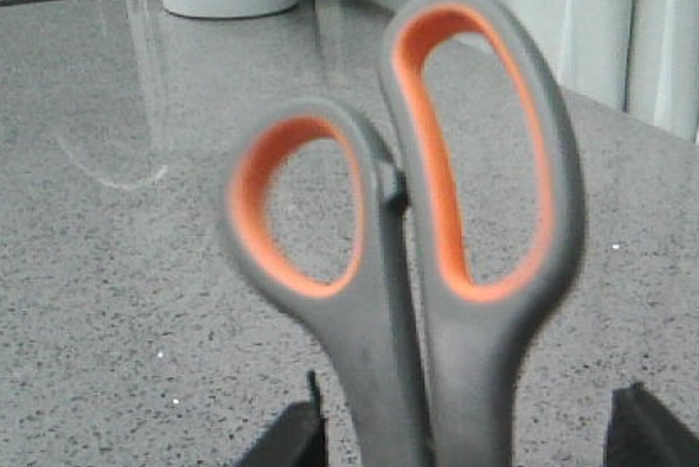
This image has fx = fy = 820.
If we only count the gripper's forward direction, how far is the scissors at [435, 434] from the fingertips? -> approx. 0.7 inches
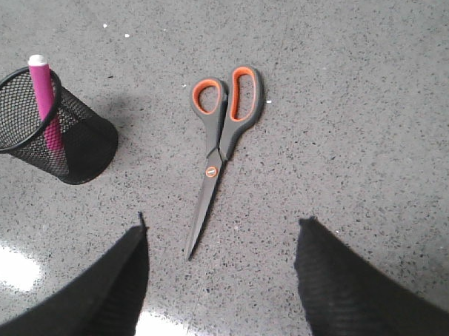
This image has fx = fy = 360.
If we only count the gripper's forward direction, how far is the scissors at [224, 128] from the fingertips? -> approx. 9.2 inches
